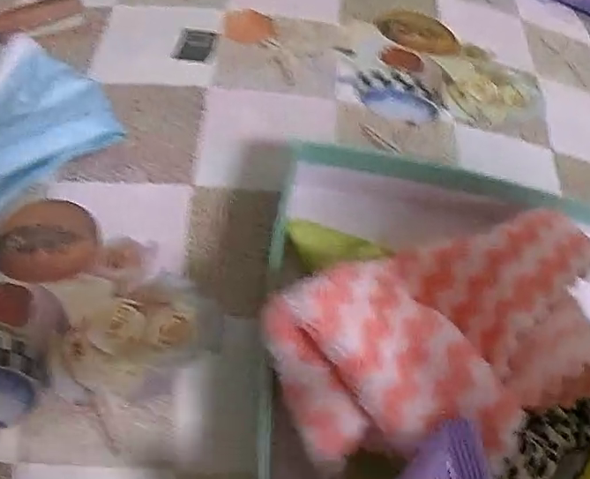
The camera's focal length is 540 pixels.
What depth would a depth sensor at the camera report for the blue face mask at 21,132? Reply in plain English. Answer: It's about 20.5 cm away.
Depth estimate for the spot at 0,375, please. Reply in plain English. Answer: Looks like 19.5 cm.
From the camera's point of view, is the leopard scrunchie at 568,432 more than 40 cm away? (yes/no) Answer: no
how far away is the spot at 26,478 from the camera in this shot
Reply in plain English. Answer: I'd say 17.9 cm.
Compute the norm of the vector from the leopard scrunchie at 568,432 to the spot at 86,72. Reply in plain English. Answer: Roughly 28.9 cm in a straight line.
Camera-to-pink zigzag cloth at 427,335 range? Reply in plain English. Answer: 18.1 cm or so.
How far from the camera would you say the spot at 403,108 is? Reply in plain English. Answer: About 29.1 cm.
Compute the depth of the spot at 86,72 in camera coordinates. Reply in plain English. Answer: It's roughly 26.8 cm from the lens.
